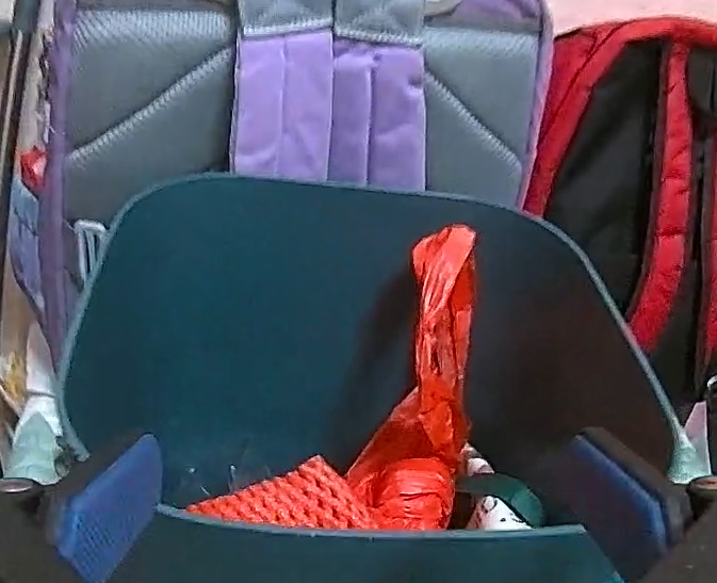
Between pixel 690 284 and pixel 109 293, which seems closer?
pixel 109 293

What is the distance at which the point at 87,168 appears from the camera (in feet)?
1.406

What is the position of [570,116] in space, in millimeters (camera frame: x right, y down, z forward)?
(164, -134, 592)

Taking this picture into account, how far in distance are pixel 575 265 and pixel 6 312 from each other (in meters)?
0.478

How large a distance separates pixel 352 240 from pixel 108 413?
0.526ft

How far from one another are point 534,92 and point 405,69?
0.323 feet

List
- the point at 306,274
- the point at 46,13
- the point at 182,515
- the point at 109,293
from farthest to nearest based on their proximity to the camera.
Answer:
the point at 46,13 > the point at 306,274 > the point at 109,293 > the point at 182,515

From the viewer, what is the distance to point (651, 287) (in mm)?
629

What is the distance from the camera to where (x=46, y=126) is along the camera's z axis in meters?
0.430

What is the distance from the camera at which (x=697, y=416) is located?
28.05 inches

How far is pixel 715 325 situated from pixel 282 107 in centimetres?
45.4

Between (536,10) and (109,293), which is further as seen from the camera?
(536,10)

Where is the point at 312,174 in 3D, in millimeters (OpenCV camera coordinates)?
(-25, -63, 426)

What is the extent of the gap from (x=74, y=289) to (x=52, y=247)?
0.098ft

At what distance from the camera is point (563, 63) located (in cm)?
60.1

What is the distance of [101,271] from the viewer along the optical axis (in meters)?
0.307

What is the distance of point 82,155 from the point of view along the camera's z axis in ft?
1.390

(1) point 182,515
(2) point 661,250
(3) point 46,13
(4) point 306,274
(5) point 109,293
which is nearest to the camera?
(1) point 182,515

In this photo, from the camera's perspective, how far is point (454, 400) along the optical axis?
0.394 meters

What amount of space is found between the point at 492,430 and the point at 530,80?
0.207 meters

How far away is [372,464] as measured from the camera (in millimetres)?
410

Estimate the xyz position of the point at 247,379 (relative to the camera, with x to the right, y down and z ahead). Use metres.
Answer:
(-0.062, 0.049, 0.440)

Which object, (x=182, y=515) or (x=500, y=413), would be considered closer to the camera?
(x=182, y=515)
